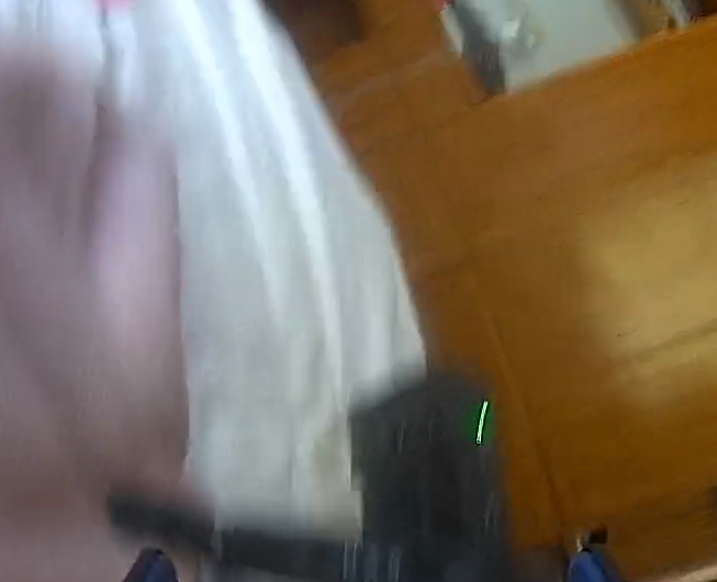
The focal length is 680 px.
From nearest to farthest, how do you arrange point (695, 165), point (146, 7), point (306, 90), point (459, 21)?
point (146, 7), point (306, 90), point (695, 165), point (459, 21)

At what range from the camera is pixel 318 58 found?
1.901 metres

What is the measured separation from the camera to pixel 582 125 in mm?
1623

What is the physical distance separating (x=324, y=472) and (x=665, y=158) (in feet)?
4.764

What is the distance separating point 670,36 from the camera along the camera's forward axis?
1552 millimetres

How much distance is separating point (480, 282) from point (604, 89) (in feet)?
1.987

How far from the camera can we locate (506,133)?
1.691m

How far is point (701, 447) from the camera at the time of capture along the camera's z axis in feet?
4.920

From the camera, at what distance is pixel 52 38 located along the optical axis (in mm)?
303

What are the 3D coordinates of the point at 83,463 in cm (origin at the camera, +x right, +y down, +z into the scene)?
(-9.9, 6.0, 22.3)

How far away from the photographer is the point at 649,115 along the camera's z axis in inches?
61.56

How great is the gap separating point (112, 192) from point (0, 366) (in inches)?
4.66

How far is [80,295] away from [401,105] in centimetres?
163.5

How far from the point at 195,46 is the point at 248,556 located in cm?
38.4

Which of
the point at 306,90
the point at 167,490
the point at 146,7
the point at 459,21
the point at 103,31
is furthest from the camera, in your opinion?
the point at 459,21

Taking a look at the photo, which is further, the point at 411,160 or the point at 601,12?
the point at 601,12

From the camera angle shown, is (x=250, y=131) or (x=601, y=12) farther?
(x=601, y=12)

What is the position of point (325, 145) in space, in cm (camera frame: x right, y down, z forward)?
(-3.2, -14.3, 65.3)

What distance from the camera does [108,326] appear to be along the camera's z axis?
0.263 meters

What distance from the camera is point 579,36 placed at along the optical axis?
2217 millimetres

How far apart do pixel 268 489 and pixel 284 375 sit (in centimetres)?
8.8

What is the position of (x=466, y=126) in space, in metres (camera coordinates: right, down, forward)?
(0.279, -0.436, 1.729)

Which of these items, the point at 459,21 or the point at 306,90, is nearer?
the point at 306,90
